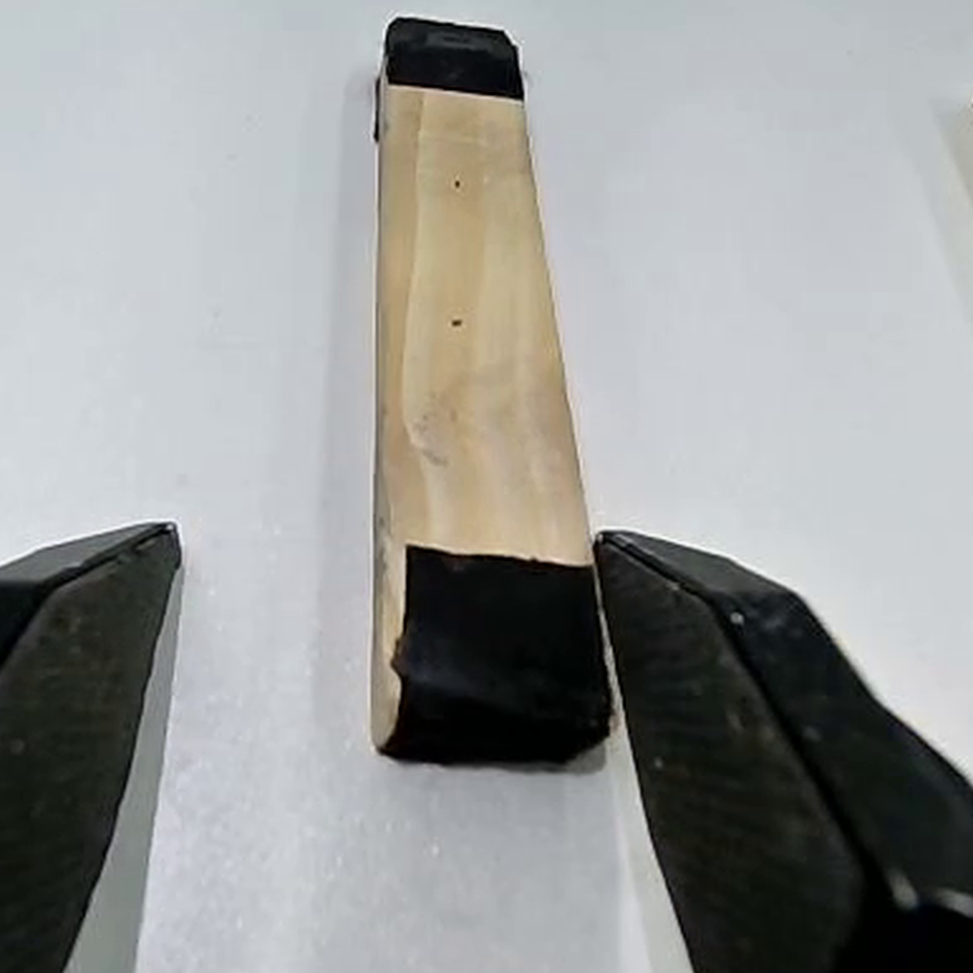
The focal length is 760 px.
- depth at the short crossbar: 0.108 m.
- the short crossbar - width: 0.027 m.
